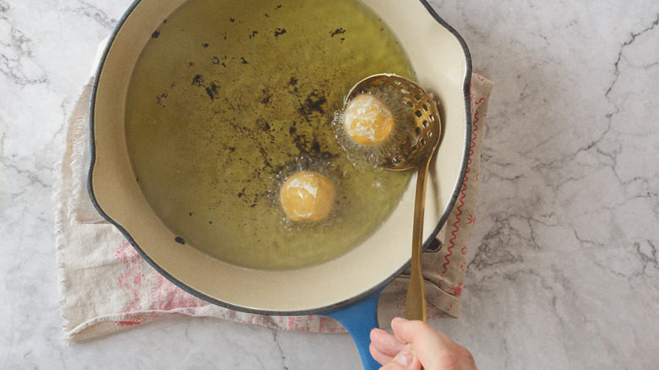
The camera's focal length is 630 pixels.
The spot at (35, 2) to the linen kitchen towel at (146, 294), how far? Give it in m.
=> 0.255 m.
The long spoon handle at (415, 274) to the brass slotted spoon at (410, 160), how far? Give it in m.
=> 0.096 m.
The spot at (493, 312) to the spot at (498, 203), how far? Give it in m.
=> 0.091 m.
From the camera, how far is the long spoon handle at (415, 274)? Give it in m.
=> 0.429 m.
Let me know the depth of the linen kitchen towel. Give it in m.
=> 0.494 m.
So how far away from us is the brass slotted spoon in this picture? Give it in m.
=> 0.482 m.
